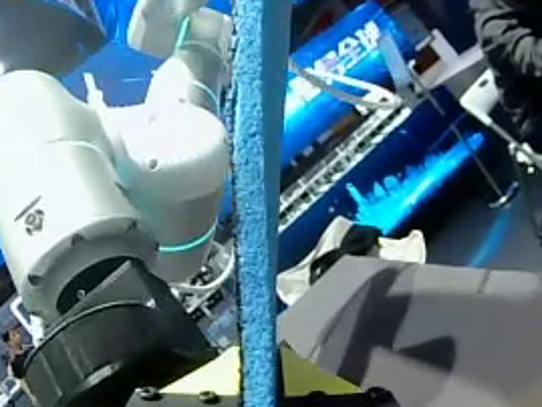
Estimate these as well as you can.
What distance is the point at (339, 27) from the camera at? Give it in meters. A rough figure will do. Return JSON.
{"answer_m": 2.4}
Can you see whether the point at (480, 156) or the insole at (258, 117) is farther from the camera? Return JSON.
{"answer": "point at (480, 156)"}
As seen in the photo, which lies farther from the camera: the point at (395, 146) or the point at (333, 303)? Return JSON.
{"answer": "point at (395, 146)"}
